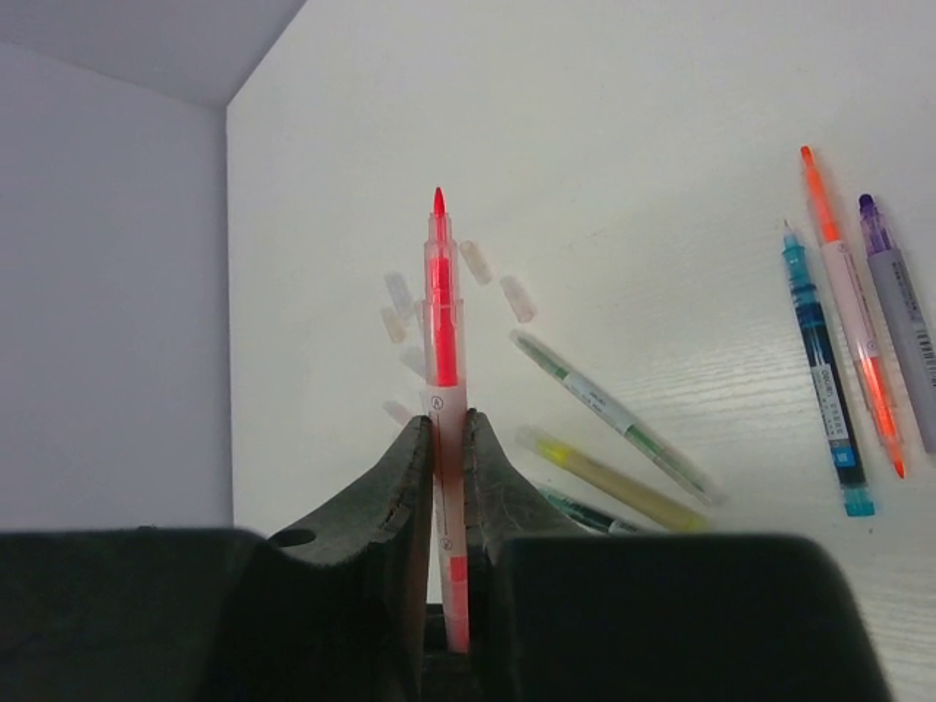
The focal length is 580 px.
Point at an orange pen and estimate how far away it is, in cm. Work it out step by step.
Location: (840, 263)
Endpoints: (805, 146), (901, 477)
Size in pixels = sqrt((901 - 805)^2 + (477 - 146)^2) = 345 px
True size: about 13.6 cm
Distance = focal length * true size / size in pixels = 580 * 13.6 / 345 = 22.9 cm
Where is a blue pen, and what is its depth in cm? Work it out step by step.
Location: (827, 380)
Endpoints: (786, 227), (861, 515)
Size in pixels = sqrt((861 - 786)^2 + (515 - 227)^2) = 298 px
True size: about 11.8 cm
Distance = focal length * true size / size in pixels = 580 * 11.8 / 298 = 23.0 cm
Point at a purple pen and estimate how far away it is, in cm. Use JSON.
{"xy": [904, 321], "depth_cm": 20.6}
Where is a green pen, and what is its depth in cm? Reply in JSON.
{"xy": [667, 459], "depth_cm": 27.8}
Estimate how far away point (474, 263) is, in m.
0.393
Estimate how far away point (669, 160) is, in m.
0.288
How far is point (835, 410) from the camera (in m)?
0.222
